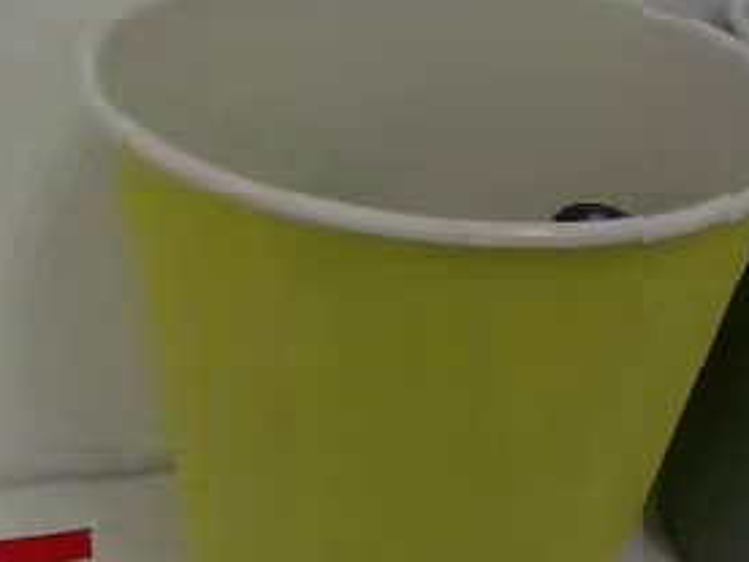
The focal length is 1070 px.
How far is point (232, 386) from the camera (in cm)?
28.5
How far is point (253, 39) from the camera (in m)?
0.368
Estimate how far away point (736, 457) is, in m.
0.423
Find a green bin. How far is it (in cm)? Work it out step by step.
Pixel: (438, 446)
Edge pixels: (161, 406), (738, 276)
Size in the image = √((738 - 161)² + (406 - 276)²) = 591 px
Actual size ≈ 17.0 cm
Depth = focal length × actual size / size in the image = 1070 × 17.0 / 591 = 30.8 cm
